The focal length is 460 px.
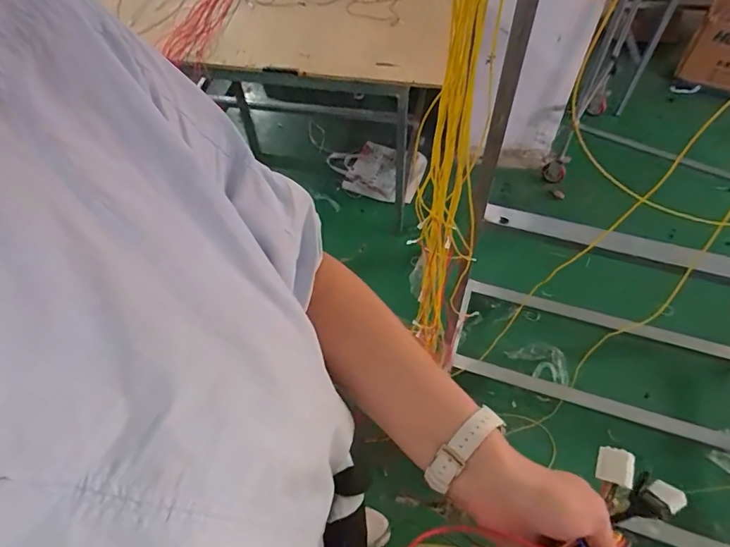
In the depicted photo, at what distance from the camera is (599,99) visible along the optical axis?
1.893m

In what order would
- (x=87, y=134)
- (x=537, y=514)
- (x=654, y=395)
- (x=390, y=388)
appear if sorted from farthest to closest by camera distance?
1. (x=654, y=395)
2. (x=390, y=388)
3. (x=537, y=514)
4. (x=87, y=134)

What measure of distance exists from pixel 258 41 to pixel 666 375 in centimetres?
159.4

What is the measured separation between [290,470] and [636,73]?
252.6 cm

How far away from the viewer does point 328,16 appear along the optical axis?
1423 millimetres

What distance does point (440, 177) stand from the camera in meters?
0.637

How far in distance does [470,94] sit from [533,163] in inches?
58.60

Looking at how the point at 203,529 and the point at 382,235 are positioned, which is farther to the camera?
the point at 382,235

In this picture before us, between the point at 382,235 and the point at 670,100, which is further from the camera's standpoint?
the point at 670,100

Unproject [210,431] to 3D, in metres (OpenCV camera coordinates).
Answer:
(-0.073, 0.075, 0.217)

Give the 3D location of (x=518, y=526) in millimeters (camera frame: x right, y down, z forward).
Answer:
(103, 168, 306)

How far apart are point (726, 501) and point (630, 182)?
1.008 m

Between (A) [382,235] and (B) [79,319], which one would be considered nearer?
(B) [79,319]

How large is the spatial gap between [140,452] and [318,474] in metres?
0.122

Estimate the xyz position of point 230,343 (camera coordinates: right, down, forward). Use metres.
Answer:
(-0.070, 0.037, 0.240)

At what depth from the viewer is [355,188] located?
1.869 meters

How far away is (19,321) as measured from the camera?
16.5cm

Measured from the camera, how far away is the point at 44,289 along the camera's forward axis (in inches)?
6.90

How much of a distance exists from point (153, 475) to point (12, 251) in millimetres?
106

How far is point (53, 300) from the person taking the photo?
17.7cm

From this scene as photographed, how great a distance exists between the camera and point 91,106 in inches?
7.79

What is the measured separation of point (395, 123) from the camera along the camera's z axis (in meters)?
1.716

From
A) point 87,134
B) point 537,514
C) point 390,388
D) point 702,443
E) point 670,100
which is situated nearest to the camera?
point 87,134
